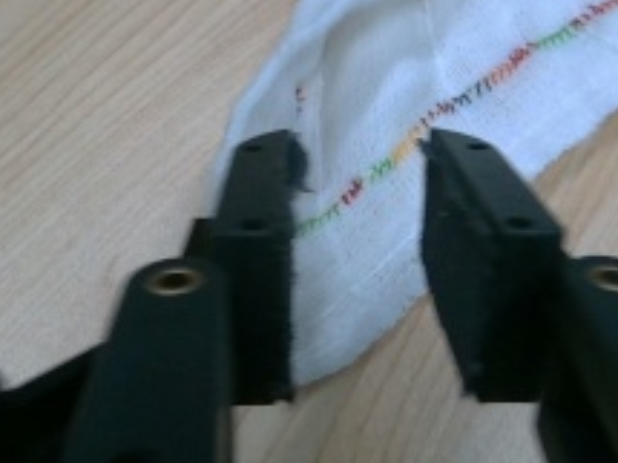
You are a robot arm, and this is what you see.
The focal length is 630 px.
The distance separating the surface at column 245, row 323 and the surface at column 584, row 243 is roughly 9.9 centimeters.
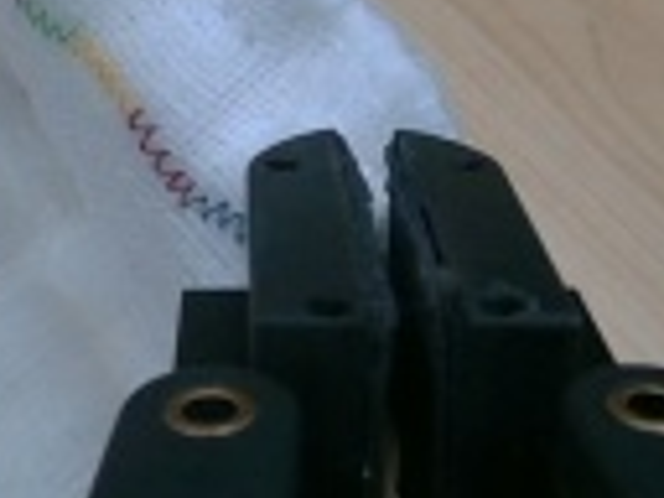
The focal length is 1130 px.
The distance separating the surface at column 583, row 49 and the surface at column 474, row 75 is roughly 2.7 centimeters.
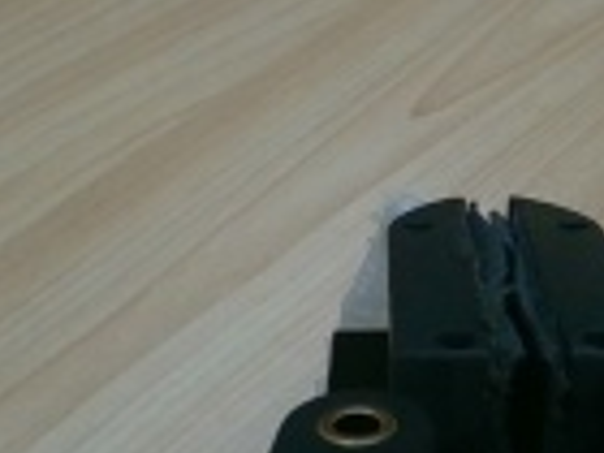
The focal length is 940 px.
The distance separating the surface at column 593, row 347 and the surface at column 317, row 15 is roughly 19.9 centimeters.
